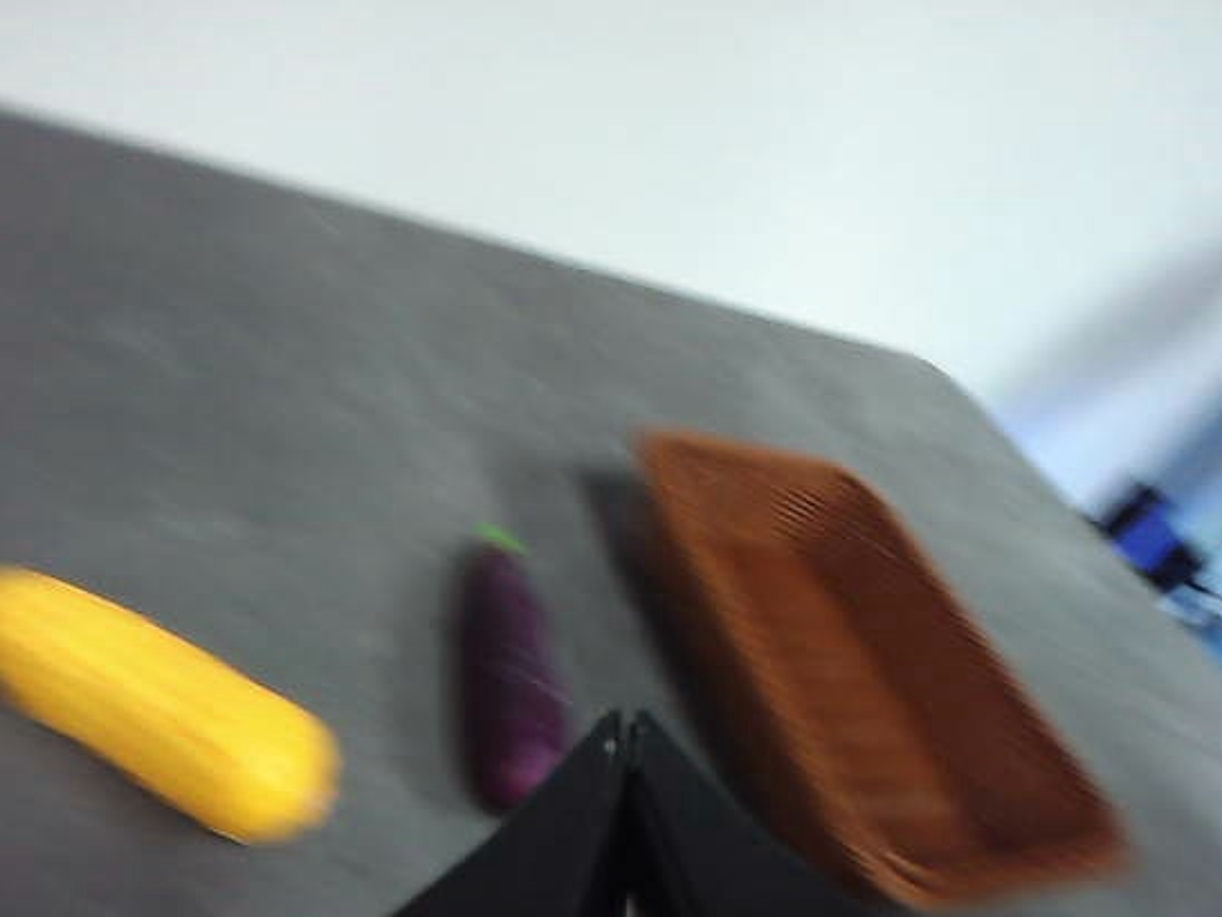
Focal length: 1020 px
Query: Destination is the corn. Moving the brown wicker basket seen at (901, 758) there: closer to the camera or farther from the camera?
Result: Closer.
Query: Direction check: does moving the purple eggplant to the corn mean going left or right in the image?
Result: Left.
Query: Compared to the purple eggplant, is the brown wicker basket seen at (901, 758) more to the left or to the right in this photo?
Result: Right.
